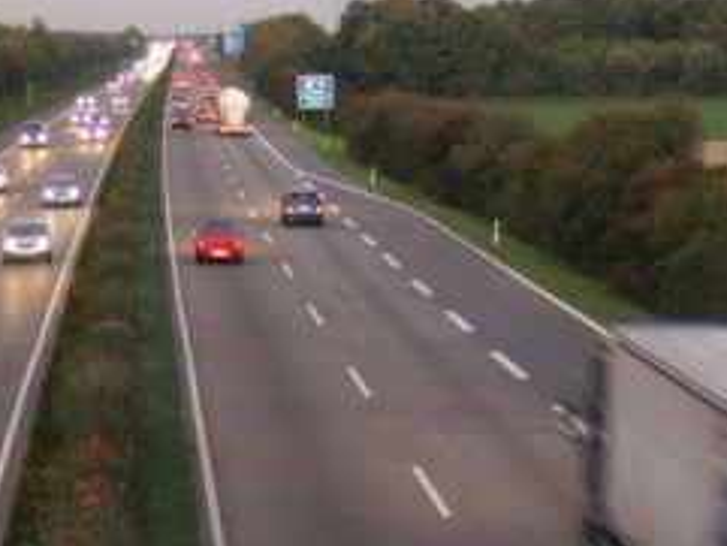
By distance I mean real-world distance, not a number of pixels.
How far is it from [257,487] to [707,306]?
16.5 meters

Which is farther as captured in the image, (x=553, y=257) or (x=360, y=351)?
(x=553, y=257)

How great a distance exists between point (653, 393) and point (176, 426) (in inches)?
523

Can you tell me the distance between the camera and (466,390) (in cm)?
3362

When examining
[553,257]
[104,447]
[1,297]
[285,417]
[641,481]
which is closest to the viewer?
[641,481]

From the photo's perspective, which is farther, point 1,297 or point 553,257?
point 553,257

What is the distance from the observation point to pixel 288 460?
2754cm

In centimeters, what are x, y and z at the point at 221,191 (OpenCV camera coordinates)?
(-640, -369, 7843)

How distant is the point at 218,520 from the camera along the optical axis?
23.7m

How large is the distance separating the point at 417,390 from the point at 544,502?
8556 mm

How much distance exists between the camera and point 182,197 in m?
75.3

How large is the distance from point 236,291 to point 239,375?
12.6 meters

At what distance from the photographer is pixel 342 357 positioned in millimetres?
37282

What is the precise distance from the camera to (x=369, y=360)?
36905 mm

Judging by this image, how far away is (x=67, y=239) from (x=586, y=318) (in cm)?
2217

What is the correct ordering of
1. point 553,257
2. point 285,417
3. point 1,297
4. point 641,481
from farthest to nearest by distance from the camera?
point 553,257, point 1,297, point 285,417, point 641,481

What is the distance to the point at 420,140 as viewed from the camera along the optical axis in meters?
80.4

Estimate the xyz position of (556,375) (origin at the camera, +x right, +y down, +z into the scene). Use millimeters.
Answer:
(3850, 2078, 35344)

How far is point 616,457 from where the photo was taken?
19.0 meters

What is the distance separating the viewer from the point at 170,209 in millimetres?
70083

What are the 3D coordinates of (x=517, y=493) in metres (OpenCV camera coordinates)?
(2.26, 3.25, 25.72)

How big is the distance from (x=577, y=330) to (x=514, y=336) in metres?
1.93

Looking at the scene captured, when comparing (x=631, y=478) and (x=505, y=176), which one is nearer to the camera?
(x=631, y=478)
